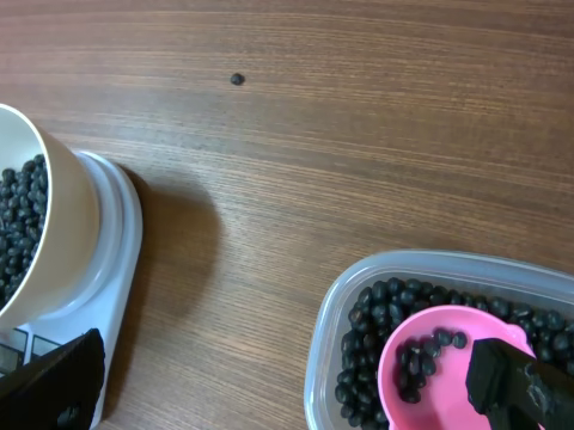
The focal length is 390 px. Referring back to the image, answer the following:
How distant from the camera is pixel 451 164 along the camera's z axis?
266mm

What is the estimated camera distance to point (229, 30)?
13.70 inches

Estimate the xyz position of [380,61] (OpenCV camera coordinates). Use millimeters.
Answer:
(72, -118, 296)

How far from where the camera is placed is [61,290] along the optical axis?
273 millimetres

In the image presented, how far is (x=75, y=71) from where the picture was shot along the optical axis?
0.40 metres

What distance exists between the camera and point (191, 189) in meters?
0.33

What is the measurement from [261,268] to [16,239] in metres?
0.19

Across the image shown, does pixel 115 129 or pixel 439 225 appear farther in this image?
pixel 115 129

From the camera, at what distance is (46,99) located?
40.6cm

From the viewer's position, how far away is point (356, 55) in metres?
0.30

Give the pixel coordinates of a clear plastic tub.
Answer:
(452,269)

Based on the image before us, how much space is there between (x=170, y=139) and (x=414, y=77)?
210 mm

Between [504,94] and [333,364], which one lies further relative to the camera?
[504,94]

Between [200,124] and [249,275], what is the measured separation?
0.14m

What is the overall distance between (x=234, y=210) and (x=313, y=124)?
0.302 feet

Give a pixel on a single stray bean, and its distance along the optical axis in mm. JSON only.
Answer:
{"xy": [238, 79], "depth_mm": 330}

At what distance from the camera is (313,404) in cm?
19.4

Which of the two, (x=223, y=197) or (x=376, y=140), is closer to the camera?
(x=376, y=140)

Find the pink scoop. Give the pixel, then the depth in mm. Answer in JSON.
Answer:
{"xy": [440, 360], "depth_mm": 209}

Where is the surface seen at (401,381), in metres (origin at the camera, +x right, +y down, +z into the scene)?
(0.060, 0.088, 0.203)
